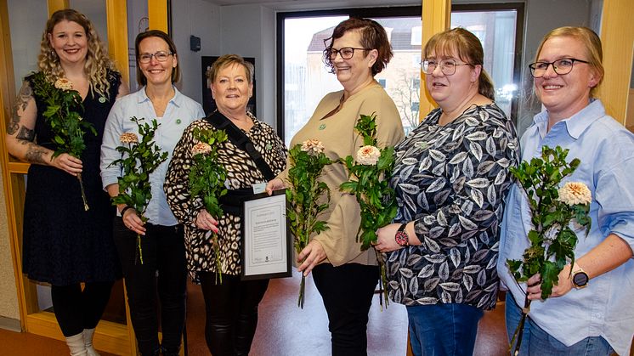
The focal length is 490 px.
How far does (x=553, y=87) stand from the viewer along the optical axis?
1447mm

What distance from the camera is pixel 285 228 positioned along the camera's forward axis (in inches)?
80.2

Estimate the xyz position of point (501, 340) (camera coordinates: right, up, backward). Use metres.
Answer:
(1.20, -1.06, -3.15)

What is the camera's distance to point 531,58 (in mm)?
1977

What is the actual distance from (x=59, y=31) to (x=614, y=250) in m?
2.61

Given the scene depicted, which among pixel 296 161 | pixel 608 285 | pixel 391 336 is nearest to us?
pixel 608 285

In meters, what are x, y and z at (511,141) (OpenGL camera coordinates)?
(0.62, 0.12, -1.54)

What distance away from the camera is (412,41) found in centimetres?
265

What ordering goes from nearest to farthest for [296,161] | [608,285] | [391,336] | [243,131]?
[608,285], [296,161], [243,131], [391,336]

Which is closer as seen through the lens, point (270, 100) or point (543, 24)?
point (543, 24)

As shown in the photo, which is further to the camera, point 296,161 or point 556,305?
point 296,161

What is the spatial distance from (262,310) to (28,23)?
262cm

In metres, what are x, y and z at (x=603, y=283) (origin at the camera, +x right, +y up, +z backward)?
(0.82, -0.30, -1.39)

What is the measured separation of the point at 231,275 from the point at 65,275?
1055 mm

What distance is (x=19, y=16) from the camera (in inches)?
131

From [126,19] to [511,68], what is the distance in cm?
220

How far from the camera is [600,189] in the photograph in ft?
4.42

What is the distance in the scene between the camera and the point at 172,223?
2408 mm

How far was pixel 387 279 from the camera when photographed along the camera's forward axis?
69.8 inches

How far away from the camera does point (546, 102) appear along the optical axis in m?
1.46

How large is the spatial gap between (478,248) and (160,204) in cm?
153

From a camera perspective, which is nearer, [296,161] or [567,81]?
[567,81]

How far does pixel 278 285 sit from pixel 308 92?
185 cm
